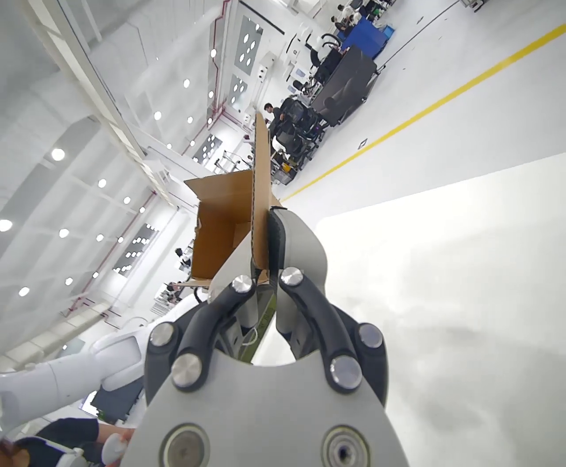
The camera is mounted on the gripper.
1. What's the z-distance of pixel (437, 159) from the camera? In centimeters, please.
Around 130 centimeters.
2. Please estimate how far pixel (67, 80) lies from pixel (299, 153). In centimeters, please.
Roughly 411 centimeters in a straight line.
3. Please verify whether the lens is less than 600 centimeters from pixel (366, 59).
yes
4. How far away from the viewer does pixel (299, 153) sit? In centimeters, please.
461 centimeters or so.
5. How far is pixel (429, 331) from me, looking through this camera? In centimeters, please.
Looks like 26 centimeters.
